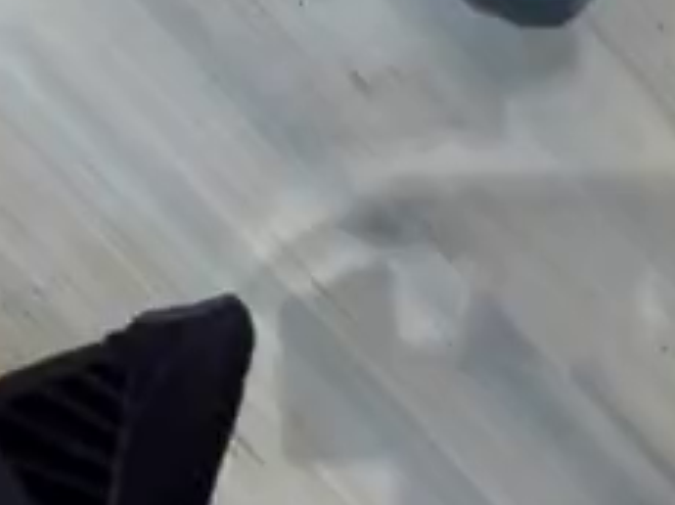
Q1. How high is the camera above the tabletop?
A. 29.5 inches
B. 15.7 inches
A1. B.

